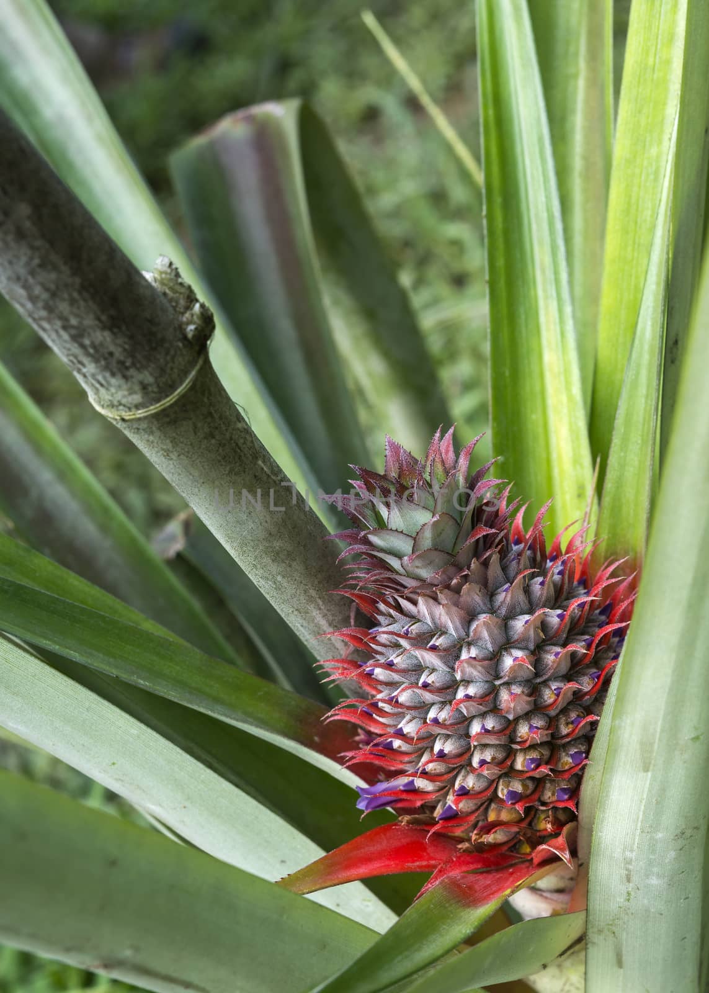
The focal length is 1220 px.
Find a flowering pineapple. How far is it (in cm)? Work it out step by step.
Position in the image: (474, 653)
Edge pixels: (435, 436), (512, 853)
Size in pixels = √((512 − 435)² + (853 − 436)²) = 424 px
True size ≈ 12.5 cm
Depth = focal length × true size / size in pixels = 1220 × 12.5 / 424 = 36.0 cm
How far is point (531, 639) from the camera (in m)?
0.356
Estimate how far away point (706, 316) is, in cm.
24.8
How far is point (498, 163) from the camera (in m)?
0.414
